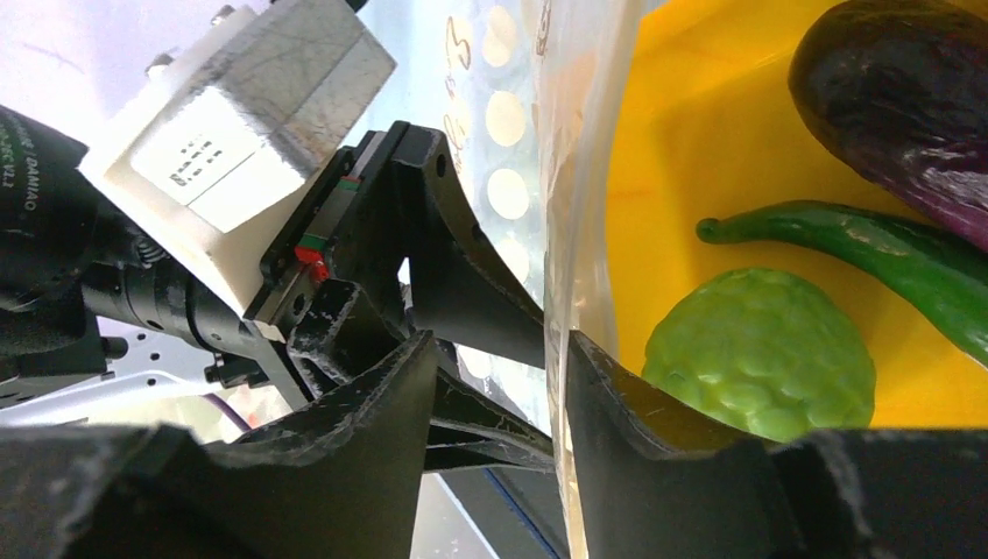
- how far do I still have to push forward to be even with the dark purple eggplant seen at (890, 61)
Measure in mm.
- 48 millimetres from the fingertips.
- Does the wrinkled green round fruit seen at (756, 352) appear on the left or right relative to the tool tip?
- right
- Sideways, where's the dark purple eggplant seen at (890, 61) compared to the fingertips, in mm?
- Just about 105 millimetres right.
